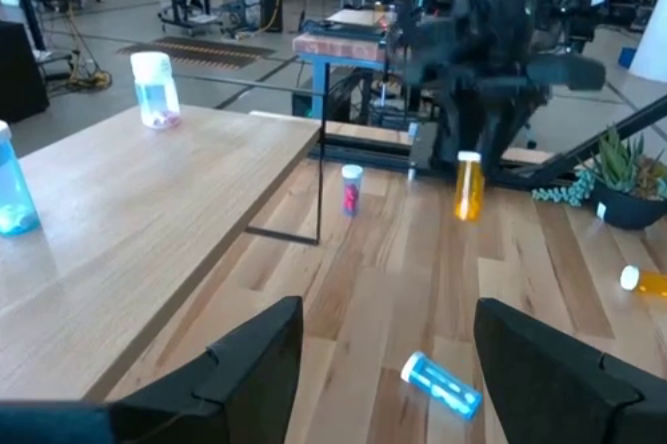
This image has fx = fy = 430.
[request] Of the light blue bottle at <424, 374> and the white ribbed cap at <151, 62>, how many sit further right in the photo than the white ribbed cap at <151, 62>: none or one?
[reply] one
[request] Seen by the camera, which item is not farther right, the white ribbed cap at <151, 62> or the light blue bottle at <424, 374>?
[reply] the white ribbed cap
